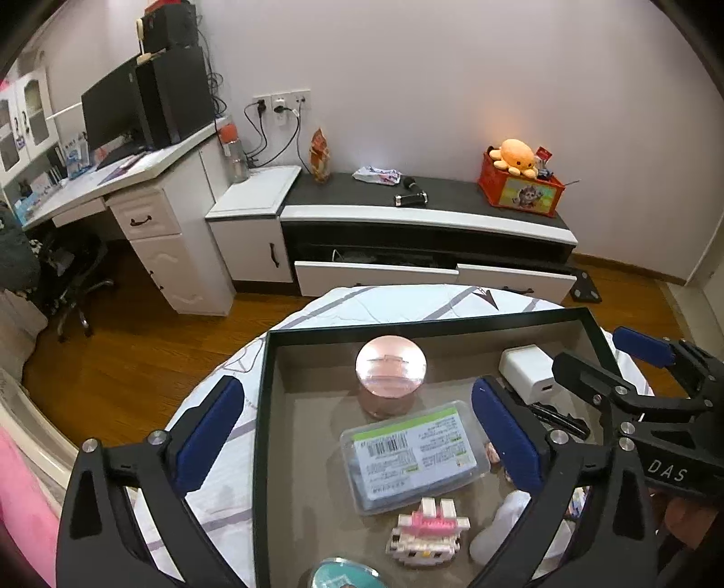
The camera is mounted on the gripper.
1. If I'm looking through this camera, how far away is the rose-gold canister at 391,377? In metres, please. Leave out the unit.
0.166
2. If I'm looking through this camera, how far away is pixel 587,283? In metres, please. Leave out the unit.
1.213
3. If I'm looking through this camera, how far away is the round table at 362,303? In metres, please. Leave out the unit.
0.270
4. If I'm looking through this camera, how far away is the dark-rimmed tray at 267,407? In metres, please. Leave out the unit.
0.161
